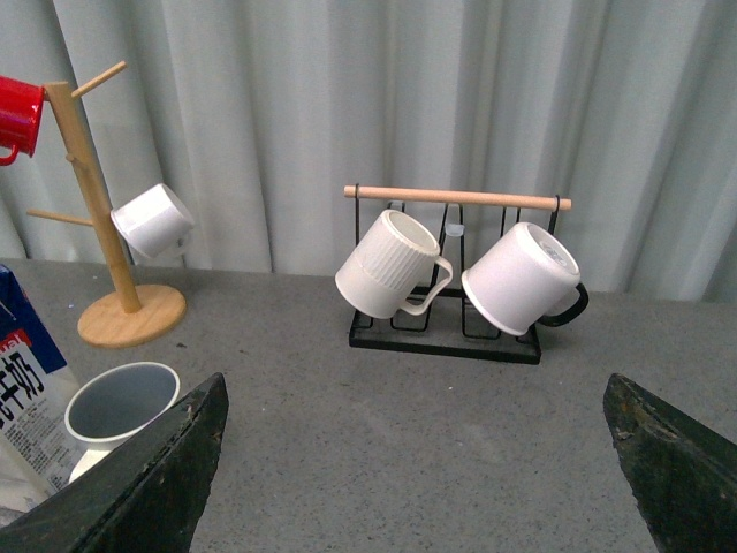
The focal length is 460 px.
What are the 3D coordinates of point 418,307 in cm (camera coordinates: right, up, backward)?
(5.6, -2.8, -52.3)

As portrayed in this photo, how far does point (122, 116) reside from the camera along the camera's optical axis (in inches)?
23.05

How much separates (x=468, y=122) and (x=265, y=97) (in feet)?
0.856

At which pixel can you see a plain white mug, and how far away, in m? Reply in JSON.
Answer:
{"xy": [521, 278], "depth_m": 0.450}

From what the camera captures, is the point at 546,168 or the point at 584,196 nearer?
the point at 546,168

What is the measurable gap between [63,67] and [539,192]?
2.066ft

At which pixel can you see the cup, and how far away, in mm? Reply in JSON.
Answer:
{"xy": [116, 408], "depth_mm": 382}

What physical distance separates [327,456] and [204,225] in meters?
0.407

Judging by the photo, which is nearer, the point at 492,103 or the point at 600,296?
the point at 492,103

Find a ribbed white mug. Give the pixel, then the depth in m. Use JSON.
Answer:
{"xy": [390, 265], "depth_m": 0.472}

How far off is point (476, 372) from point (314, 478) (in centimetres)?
21.7

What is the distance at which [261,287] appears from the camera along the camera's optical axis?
26.61 inches

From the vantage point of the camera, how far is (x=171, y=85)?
581mm

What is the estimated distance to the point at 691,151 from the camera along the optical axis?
589 mm

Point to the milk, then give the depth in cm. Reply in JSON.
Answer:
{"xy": [23, 393], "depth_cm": 32.3}

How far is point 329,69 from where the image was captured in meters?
0.539

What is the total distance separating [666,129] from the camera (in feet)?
1.809

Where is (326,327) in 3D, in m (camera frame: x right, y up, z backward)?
(-0.055, -0.058, -0.589)

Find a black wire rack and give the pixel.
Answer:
(443,339)

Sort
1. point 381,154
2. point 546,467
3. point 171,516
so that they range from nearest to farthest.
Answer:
point 171,516 < point 546,467 < point 381,154

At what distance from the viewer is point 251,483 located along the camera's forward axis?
0.393 meters

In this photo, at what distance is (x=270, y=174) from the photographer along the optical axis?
0.642 m
